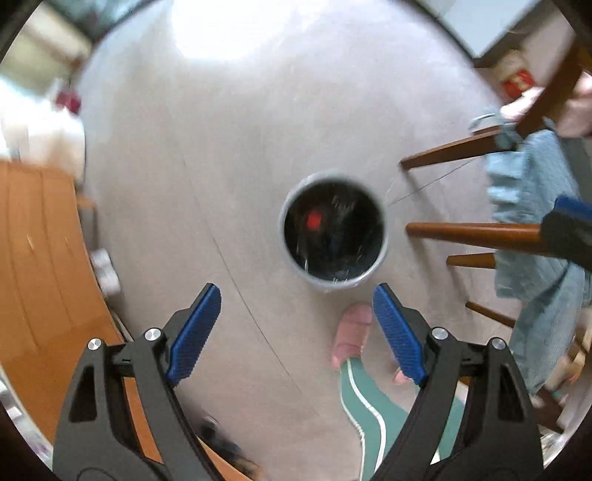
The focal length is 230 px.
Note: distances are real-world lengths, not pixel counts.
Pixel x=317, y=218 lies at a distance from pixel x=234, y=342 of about 516 millimeters.
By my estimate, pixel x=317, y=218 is 548 millimeters from the camera.
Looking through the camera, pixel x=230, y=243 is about 706 millimeters away.
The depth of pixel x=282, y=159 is 701 millimeters.
